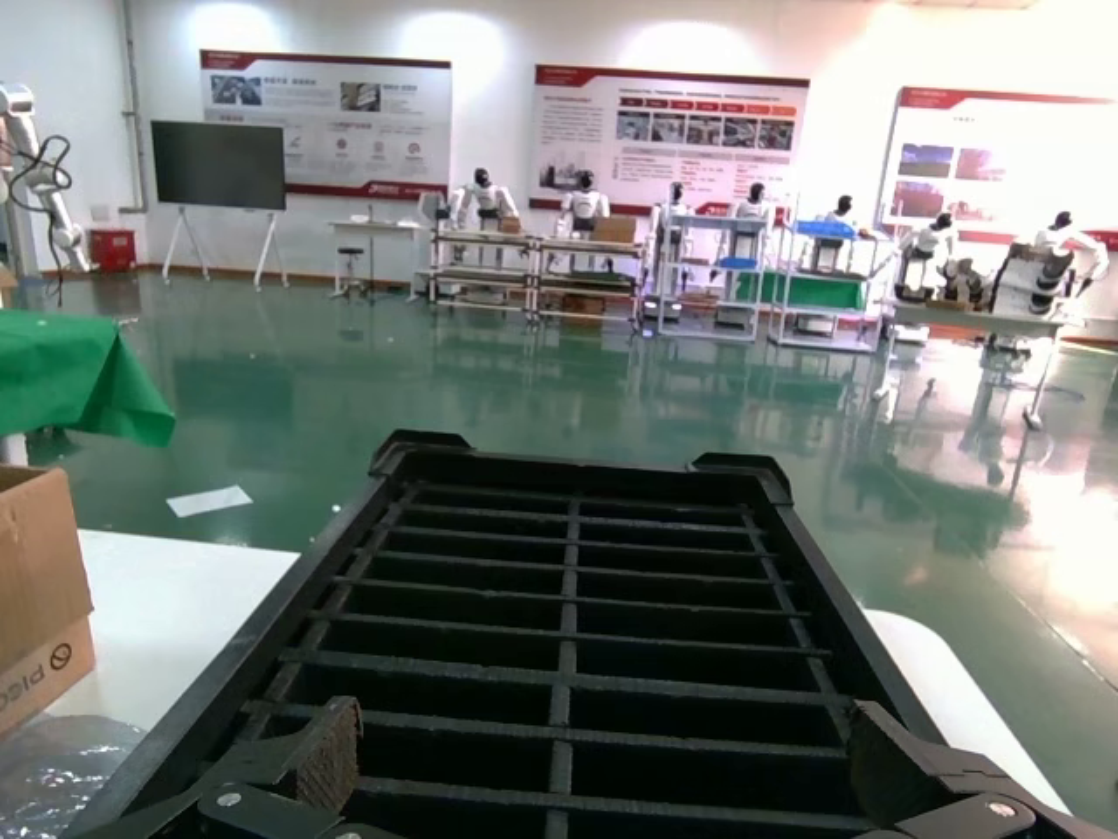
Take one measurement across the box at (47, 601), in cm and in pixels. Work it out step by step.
Real size: about 16.9 cm
Endpoints: (47, 471), (47, 705)
Size in the image = 705 - 471 = 234 px
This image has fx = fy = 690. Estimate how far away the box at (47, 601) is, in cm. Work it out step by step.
Depth = focal length * real size / size in the image = 690 * 16.9 / 234 = 49.8 cm
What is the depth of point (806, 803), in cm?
30.2
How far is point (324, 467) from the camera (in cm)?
285.1
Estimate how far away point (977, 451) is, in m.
3.73
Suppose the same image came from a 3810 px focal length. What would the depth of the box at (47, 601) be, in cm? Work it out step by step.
Depth = focal length * real size / size in the image = 3810 * 16.9 / 234 = 275.2 cm
